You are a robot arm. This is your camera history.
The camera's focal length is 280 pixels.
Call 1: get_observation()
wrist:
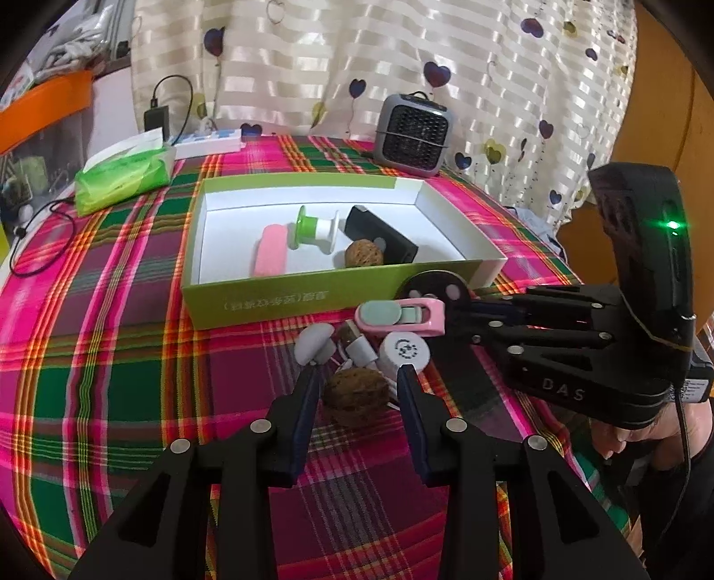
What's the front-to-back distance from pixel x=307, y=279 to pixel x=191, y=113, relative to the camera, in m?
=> It's 0.204 m deeper.
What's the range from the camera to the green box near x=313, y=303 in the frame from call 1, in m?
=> The green box near x=313, y=303 in the frame from call 1 sits about 0.164 m away.
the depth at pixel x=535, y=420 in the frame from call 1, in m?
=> 0.148 m, roughly.
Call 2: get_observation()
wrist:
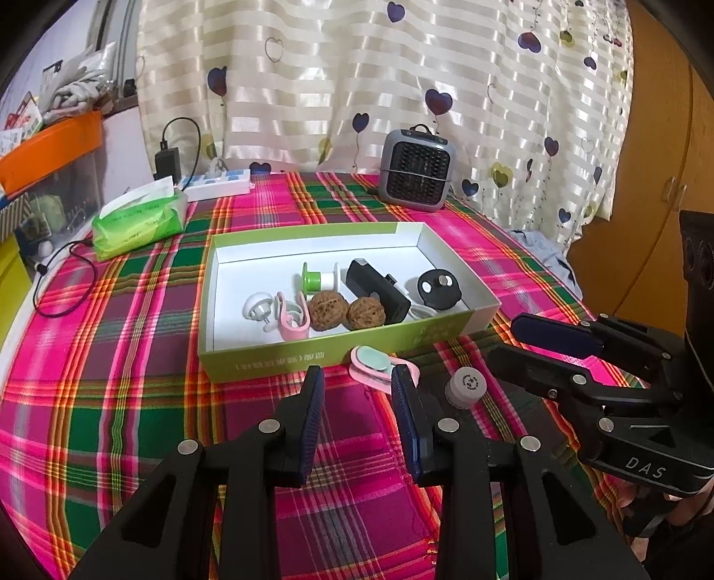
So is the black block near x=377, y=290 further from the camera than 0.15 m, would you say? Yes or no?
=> yes
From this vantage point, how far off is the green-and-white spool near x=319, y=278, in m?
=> Estimated at 0.229 m.
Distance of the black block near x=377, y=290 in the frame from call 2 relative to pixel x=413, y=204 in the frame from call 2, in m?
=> My estimate is 0.270 m.
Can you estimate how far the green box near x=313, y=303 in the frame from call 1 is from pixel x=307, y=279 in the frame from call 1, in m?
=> roughly 0.022 m
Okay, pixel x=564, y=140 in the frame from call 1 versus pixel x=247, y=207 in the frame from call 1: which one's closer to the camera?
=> Pretty sure it's pixel x=247, y=207 in the frame from call 1.
